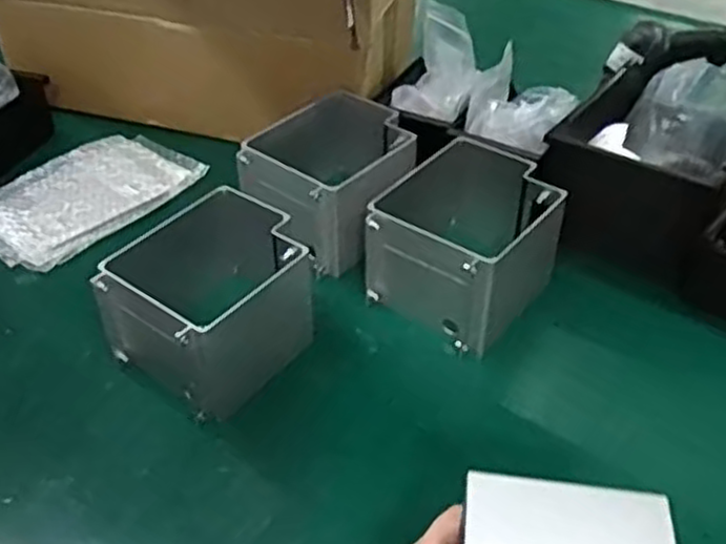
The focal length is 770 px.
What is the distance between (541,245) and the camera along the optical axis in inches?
26.58

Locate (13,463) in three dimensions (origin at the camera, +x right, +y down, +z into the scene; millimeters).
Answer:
(-273, 150, 582)

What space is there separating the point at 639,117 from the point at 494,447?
0.39 metres

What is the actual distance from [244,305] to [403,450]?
0.17m

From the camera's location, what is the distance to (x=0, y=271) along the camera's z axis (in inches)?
29.26

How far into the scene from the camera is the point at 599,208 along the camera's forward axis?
733 millimetres

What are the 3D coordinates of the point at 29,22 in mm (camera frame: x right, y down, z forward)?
(-366, -275, 826)

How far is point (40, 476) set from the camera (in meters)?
0.57

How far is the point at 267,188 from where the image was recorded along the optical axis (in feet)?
2.41

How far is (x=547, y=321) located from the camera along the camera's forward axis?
28.37 inches

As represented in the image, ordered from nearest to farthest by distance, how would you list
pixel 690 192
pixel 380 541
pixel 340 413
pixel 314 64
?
pixel 380 541
pixel 340 413
pixel 690 192
pixel 314 64

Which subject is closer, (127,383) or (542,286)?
(127,383)

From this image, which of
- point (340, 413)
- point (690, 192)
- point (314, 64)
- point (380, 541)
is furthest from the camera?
point (314, 64)

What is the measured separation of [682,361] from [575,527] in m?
0.33

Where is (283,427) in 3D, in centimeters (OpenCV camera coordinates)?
(-6.5, 12.7, 62.4)

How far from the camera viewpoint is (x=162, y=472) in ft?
1.90

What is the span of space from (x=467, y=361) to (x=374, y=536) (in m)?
0.19

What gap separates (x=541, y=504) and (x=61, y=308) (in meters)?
0.50

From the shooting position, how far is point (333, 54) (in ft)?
2.72

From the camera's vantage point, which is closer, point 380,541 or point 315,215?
point 380,541

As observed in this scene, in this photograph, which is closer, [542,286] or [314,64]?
[542,286]

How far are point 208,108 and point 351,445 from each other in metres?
0.48

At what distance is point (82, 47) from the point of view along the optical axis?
874 mm
